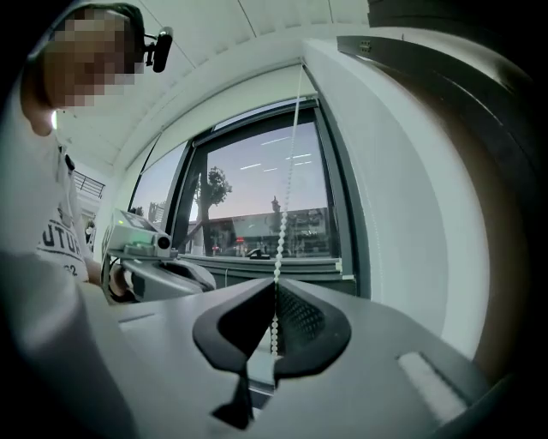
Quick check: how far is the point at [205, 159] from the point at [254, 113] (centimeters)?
40.5
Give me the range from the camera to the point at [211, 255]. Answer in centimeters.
52.8
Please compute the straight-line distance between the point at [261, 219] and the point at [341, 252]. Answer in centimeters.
30.8
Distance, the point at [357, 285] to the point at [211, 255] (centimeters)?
56.8
